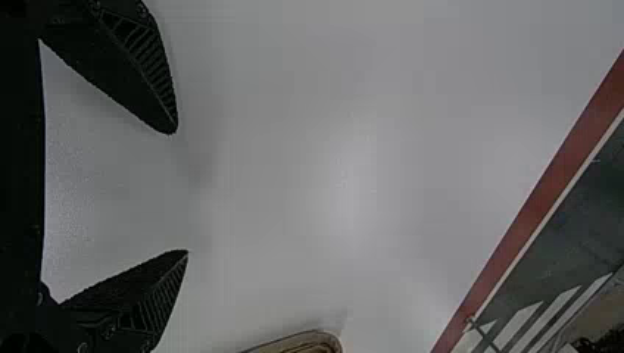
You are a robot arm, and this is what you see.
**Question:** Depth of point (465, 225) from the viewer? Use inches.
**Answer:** ~14.5 in

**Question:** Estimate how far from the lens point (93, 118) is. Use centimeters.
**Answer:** ~15.4 cm

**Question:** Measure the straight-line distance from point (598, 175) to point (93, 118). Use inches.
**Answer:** ~133.3 in

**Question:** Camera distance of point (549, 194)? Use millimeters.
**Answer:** ~2372 mm

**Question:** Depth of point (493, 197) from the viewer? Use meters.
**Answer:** ~0.360 m

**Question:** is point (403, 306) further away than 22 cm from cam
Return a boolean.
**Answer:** true

